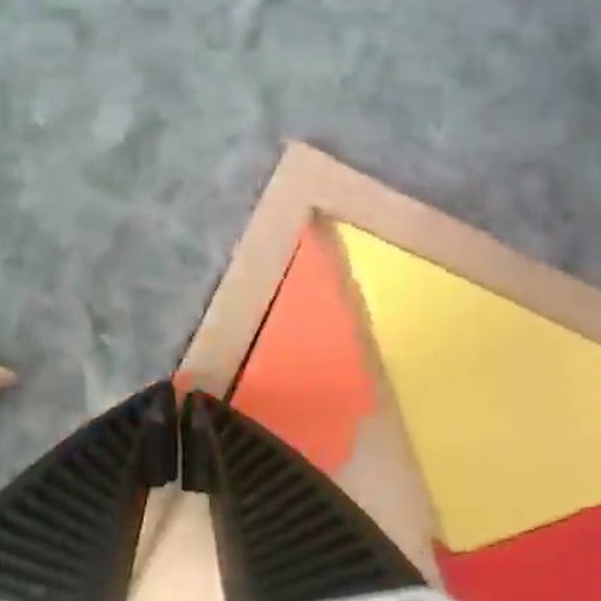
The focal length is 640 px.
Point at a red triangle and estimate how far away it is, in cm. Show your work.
Pixel: (305, 386)
Opposite edges: (263, 325), (366, 370)
Span in pixels = √((366 - 263)² + (370 - 325)²) = 112 px
Real span ≈ 2.2 cm
Distance = focal length · real span / span in pixels = 640 · 2.2 / 112 = 12.6 cm
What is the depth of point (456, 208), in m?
0.131
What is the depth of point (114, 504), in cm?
9.4
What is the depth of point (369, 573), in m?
0.082
